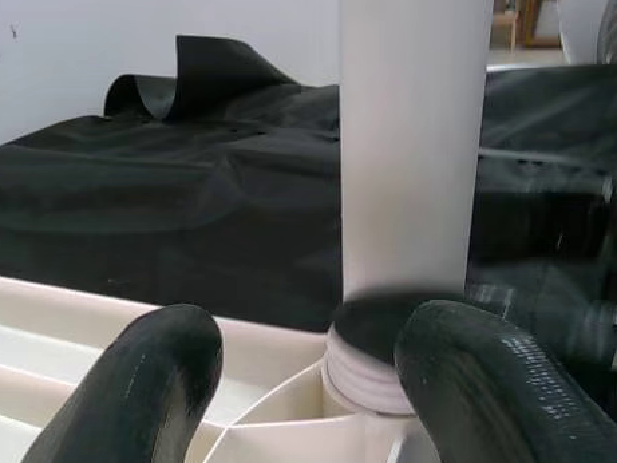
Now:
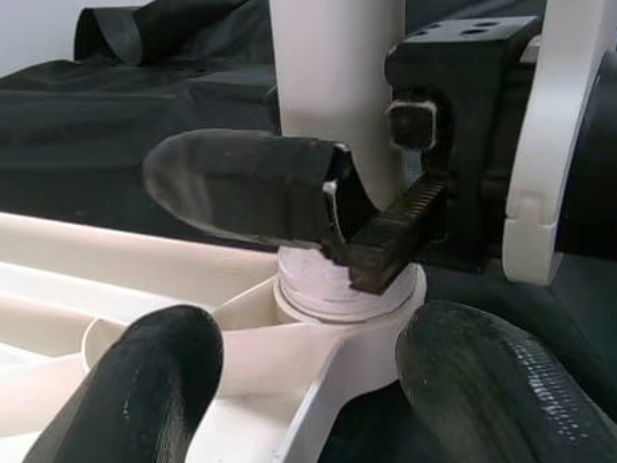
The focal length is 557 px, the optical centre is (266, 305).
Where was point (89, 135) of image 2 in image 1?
[122, 199]
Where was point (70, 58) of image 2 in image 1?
[100, 113]
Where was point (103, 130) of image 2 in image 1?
[138, 194]
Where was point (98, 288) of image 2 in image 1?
hidden
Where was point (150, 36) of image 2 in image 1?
[184, 92]
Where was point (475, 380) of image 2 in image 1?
on the gripper
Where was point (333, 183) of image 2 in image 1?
moved
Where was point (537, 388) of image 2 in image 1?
on the gripper
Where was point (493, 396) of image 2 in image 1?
on the gripper
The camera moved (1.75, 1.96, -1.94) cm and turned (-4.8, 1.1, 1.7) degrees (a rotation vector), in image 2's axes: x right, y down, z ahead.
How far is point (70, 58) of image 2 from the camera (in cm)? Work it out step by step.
Same point in image 1: (100, 113)
Lens distortion: small
With the camera's turn undone = (100, 113) rotated by (4.8, -1.1, -1.7) degrees = (76, 63)
Parallax in x = 76 - 70 = 6 px, too small to triangulate
Estimated depth ~ 63.3 cm
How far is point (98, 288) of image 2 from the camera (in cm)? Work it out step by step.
Same point in image 1: hidden, so can't triangulate
Estimated depth ~ 23.4 cm
